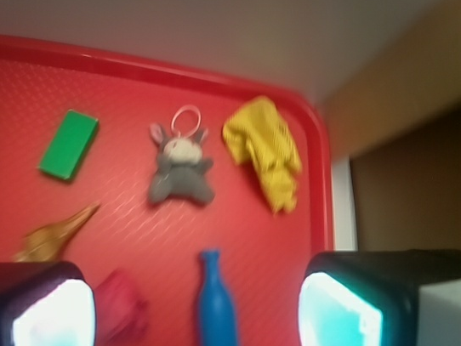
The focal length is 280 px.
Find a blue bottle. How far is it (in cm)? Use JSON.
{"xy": [218, 314], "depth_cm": 22.4}
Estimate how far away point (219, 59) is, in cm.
27.7
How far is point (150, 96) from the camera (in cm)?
29.0
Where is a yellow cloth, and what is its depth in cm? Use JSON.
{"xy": [264, 150], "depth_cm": 26.0}
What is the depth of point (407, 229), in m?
0.237
